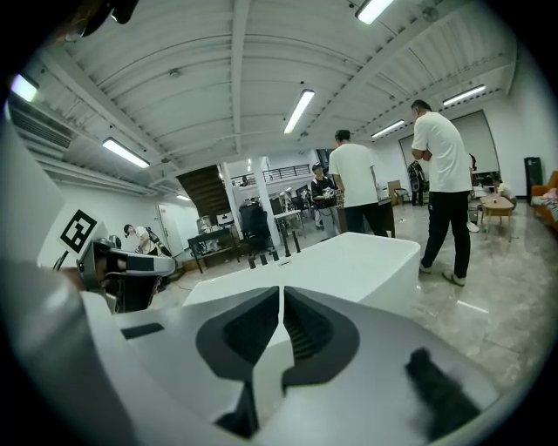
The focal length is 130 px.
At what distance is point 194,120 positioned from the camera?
177.8 cm

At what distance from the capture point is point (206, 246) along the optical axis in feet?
12.188

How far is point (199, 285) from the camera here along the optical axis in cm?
91.0

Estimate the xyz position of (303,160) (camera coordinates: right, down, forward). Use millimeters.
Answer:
(1268, -3681, 7389)

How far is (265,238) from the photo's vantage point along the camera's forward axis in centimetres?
349.8

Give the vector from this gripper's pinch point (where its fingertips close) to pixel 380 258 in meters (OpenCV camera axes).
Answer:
(0.581, 0.157, 0.551)

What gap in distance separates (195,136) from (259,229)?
106.57 inches

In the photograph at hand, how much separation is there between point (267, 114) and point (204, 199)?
3.643m

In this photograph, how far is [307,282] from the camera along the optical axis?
679 mm

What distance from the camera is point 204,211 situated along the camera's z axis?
4.661 meters

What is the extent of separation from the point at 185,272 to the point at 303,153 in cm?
802.0

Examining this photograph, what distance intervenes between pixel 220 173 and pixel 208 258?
2.685 m

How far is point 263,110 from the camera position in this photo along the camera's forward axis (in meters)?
2.123

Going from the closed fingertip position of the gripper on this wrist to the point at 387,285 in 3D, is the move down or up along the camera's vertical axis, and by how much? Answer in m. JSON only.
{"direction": "down", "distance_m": 0.234}

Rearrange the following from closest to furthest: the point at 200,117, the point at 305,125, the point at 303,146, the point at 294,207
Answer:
the point at 200,117 → the point at 305,125 → the point at 303,146 → the point at 294,207

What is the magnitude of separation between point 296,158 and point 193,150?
5.971 m

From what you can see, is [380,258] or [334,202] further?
[334,202]

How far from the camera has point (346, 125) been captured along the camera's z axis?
318.8 cm

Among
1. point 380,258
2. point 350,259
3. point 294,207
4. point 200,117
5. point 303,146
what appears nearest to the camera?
point 380,258

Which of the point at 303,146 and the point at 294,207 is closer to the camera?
the point at 303,146

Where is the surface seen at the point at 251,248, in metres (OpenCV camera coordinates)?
(-0.856, 0.727, 3.562)

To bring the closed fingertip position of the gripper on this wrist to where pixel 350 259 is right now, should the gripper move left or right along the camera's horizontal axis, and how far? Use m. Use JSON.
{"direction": "right", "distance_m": 0.441}

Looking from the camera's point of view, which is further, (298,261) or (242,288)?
(298,261)

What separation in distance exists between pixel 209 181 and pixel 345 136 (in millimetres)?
4127

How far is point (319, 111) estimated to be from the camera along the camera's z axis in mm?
2419

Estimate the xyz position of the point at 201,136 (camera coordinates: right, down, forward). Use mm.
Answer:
(-1752, -1876, 2309)

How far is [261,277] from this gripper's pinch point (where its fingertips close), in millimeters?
840
